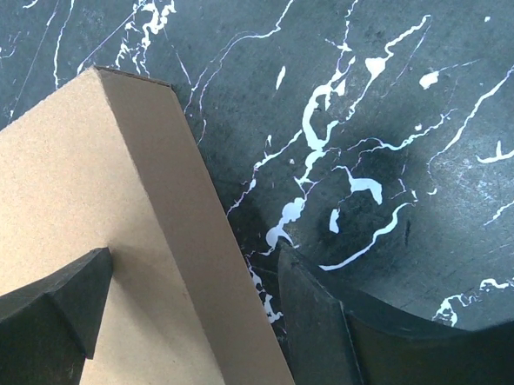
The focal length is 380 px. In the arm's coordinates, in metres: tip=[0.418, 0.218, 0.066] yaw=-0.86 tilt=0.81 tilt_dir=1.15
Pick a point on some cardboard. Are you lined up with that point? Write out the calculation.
Cardboard: at (85, 180)
Going straight down, the gripper lands at: (193, 257)
Error right in the image: about -0.038 m
Error up in the image: about 0.030 m
Image right, in the arm's axes = (cos(yaw), sin(yaw)) = (cos(-0.86), sin(-0.86)) = (0.652, -0.758)
Image up, in the arm's axes = (-sin(yaw), cos(yaw)) = (0.758, 0.652)
Move = error right * image right + error up * image up = -0.038 * (0.652, -0.758) + 0.030 * (0.758, 0.652) = (-0.002, 0.048) m
Target = tip + move = (0.418, 0.218) + (-0.002, 0.048) = (0.416, 0.266) m
Distance to move = sqrt((-0.002)^2 + 0.048^2) = 0.048 m
Lined up (within 0.02 m)? 0.048 >= 0.02, so no
